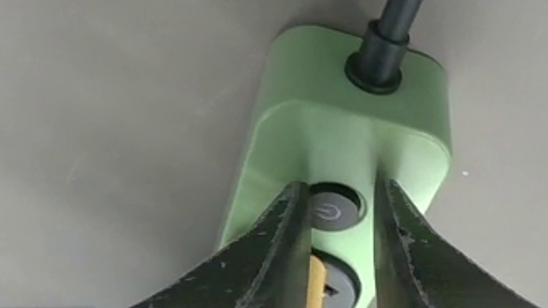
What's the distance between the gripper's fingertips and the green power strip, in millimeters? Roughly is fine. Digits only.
17

